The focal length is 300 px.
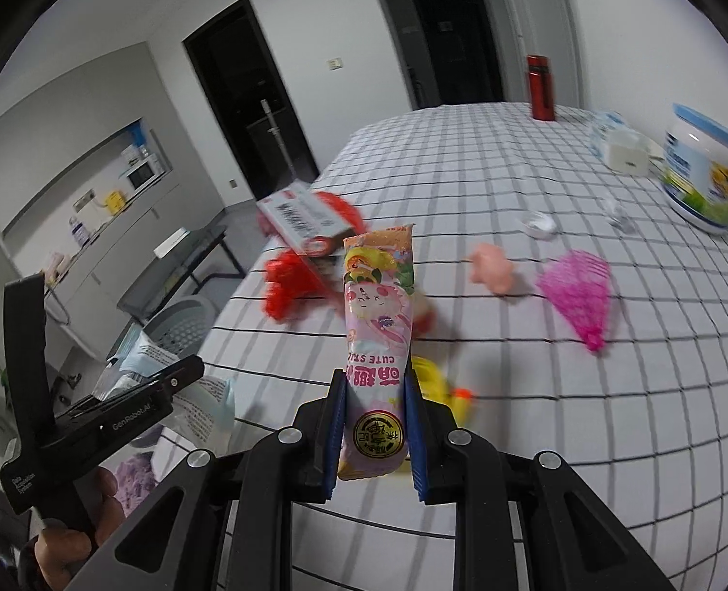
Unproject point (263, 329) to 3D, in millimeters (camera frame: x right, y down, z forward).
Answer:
(-102, 34, 290)

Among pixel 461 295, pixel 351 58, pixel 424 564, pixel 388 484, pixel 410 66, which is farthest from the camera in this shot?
pixel 410 66

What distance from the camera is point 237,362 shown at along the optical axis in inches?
10.56

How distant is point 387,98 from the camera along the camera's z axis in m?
1.856

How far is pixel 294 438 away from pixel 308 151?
2.645m

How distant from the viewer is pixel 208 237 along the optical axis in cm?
147.2

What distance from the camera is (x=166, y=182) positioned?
2207 millimetres

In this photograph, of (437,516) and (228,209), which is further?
(228,209)

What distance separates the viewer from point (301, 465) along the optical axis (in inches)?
2.69

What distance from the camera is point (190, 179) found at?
248.2cm

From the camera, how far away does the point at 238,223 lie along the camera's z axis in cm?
264.5

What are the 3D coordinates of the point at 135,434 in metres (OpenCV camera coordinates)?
(-0.115, 0.067, 0.103)

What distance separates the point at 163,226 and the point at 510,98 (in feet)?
12.163

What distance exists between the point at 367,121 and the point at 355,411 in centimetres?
238.7

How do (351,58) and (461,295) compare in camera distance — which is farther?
(351,58)

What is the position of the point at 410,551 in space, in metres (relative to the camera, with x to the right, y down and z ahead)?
(0.025, 0.144, 0.120)

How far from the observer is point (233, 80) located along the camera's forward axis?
7.156 feet

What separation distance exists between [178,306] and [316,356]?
355 mm

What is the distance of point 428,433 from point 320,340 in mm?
189

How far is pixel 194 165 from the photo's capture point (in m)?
2.499

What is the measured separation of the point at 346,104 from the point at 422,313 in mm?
2307

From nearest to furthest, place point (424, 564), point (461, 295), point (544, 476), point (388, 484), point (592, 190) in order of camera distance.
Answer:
point (544, 476) < point (424, 564) < point (388, 484) < point (461, 295) < point (592, 190)

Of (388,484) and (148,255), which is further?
(148,255)
